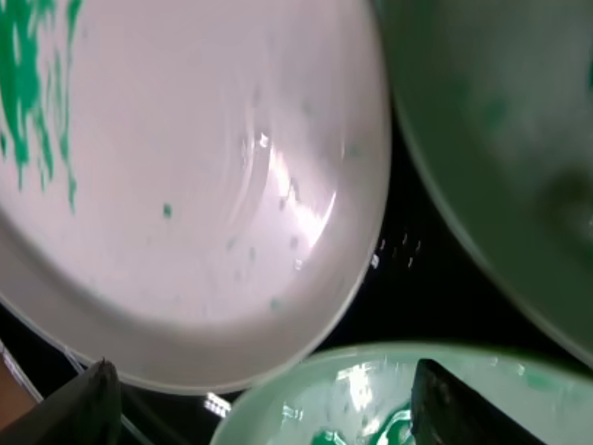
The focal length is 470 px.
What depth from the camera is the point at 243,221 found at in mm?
139

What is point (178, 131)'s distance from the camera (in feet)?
0.442

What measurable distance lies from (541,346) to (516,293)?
29 millimetres

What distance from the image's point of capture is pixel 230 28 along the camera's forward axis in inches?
4.54

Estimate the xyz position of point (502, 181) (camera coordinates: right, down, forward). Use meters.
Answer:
(0.044, -0.009, 0.106)

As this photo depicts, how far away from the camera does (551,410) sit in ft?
0.410

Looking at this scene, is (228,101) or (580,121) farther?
(228,101)

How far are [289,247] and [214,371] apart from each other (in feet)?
0.173

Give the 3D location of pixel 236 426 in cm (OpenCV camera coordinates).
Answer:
(-2.1, 7.1, 16.1)

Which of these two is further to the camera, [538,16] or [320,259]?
[320,259]

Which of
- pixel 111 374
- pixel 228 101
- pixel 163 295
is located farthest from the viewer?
pixel 163 295

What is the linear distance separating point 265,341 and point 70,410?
8.0 centimetres

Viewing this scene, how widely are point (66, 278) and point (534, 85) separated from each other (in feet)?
0.570

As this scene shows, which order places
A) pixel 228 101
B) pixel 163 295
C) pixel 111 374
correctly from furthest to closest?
1. pixel 163 295
2. pixel 228 101
3. pixel 111 374

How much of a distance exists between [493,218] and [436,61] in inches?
1.39

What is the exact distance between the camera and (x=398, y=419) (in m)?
0.146

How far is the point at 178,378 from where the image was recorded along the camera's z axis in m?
0.160

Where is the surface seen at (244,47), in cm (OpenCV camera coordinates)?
(-1.3, -4.3, 11.6)

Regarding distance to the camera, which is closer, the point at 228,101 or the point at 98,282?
the point at 228,101

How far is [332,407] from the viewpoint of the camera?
0.153 metres

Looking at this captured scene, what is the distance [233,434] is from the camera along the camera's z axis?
162 millimetres

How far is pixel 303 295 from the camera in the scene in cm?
13.5

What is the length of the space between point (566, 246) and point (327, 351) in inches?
2.55
